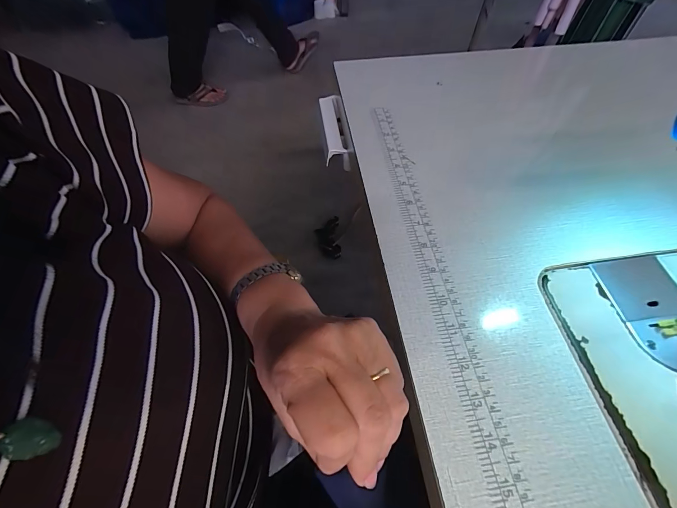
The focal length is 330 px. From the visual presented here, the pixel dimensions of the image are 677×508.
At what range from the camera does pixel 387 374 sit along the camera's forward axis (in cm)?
16.2

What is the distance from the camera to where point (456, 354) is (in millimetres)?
250

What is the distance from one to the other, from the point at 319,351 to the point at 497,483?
0.512 feet

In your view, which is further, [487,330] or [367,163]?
[367,163]

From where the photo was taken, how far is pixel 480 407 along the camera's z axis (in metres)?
0.230

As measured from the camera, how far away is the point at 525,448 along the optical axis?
0.217 meters

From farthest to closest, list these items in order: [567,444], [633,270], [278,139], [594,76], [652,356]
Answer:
[278,139]
[594,76]
[633,270]
[652,356]
[567,444]

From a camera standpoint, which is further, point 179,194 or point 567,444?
point 179,194

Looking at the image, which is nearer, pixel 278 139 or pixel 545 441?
pixel 545 441

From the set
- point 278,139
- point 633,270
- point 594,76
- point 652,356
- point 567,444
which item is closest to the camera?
point 567,444

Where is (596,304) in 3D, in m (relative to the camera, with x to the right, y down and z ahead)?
(0.212, 0.042, 0.271)

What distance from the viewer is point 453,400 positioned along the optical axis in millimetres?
232

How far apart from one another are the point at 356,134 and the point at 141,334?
30.6cm

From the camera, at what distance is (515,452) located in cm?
21.6

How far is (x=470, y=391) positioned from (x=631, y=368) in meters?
0.122

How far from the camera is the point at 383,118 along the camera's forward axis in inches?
15.66

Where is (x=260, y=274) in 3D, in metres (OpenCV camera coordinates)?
(-0.059, 0.015, 0.250)

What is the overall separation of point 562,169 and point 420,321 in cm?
58.7

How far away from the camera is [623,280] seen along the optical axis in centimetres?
28.4

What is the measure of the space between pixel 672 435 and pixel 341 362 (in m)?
0.243

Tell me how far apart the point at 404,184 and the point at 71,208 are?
0.888 ft

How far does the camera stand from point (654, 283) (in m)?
0.282

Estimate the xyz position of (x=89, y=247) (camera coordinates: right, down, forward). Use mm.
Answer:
(-134, -3, 177)
